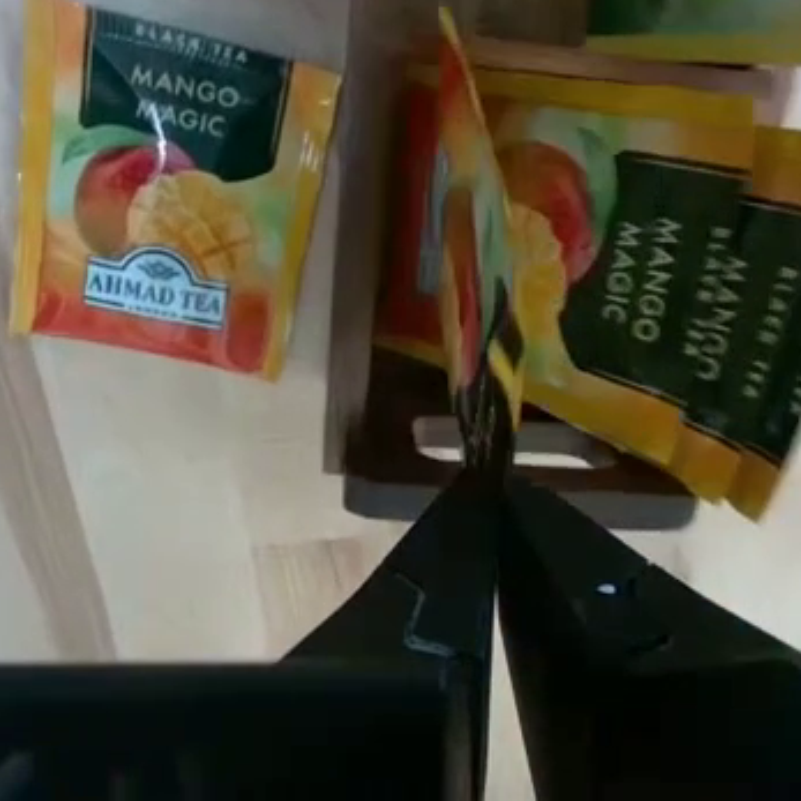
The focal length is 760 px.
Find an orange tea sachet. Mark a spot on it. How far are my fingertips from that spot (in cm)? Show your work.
Where the fingertips would meet: at (505, 513), depth ≈ 10.9 cm
Orange tea sachet: at (174, 118), depth ≈ 16.5 cm
Forward = object depth - fingertip depth = 16.5 - 10.9 = 5.6 cm
Right of the fingertips ≈ -6.7 cm
Down from the fingertips ≈ -7.7 cm
Distance = √(forward² + right² + down²) = √(5.6² + (-6.7)² + (-7.7)²) = 11.6 cm
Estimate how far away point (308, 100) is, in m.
0.168
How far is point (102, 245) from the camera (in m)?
0.174
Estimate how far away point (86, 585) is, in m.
0.212
